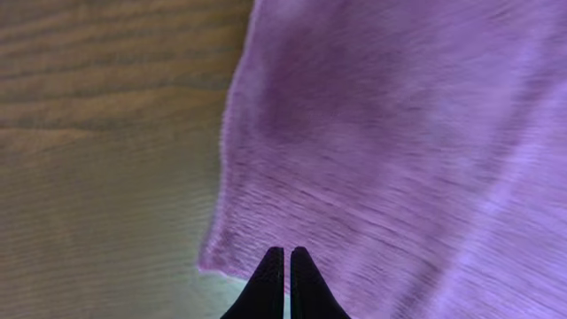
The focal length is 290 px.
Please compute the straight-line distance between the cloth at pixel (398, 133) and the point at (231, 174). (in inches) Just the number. 4
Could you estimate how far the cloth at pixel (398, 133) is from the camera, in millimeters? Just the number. 153
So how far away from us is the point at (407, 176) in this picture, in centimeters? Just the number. 15
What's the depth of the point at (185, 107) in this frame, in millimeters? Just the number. 158
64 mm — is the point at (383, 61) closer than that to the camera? no
